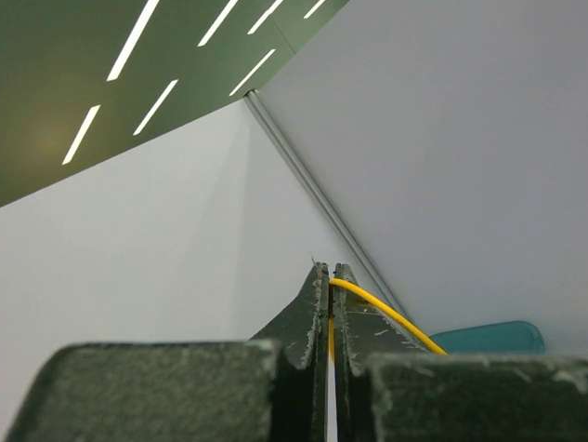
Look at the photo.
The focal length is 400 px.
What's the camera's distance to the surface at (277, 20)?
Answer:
Roughly 332.2 cm.
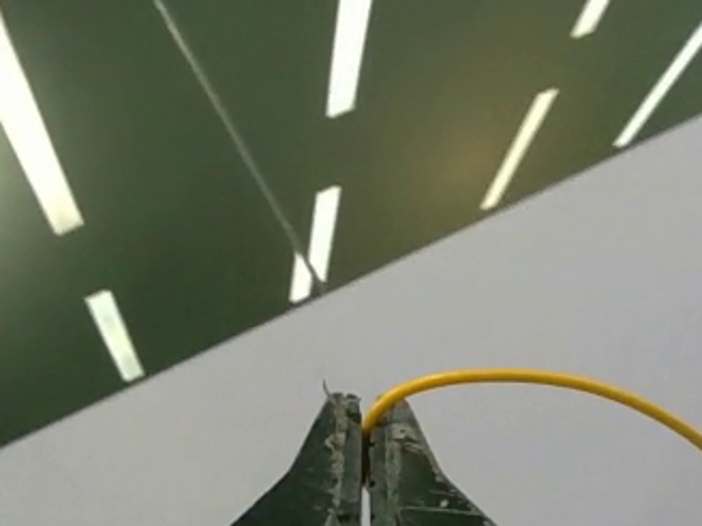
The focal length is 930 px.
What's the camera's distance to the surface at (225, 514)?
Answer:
Roughly 75.0 cm.
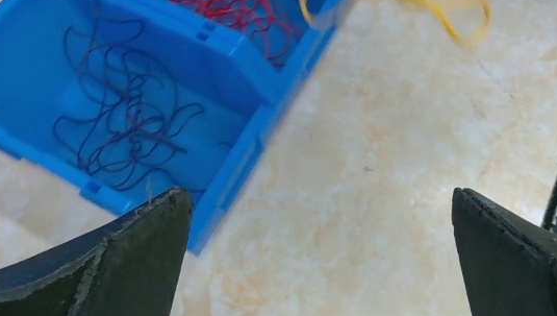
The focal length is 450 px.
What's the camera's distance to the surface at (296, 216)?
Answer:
Roughly 41.9 cm.
